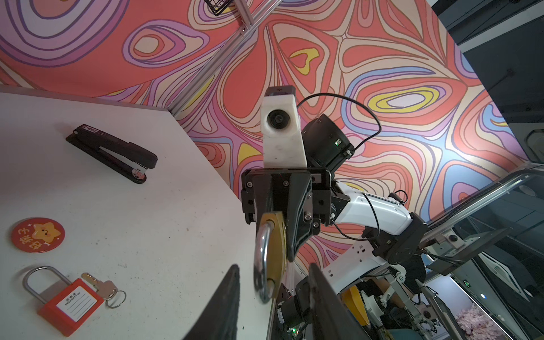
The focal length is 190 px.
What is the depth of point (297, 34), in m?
0.714
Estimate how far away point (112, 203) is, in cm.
37.0
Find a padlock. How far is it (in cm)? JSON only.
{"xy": [72, 306], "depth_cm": 24.0}
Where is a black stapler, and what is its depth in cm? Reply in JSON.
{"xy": [123, 156], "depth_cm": 41.2}
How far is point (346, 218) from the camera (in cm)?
34.1
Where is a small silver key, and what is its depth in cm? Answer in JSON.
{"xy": [106, 289], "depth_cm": 28.8}
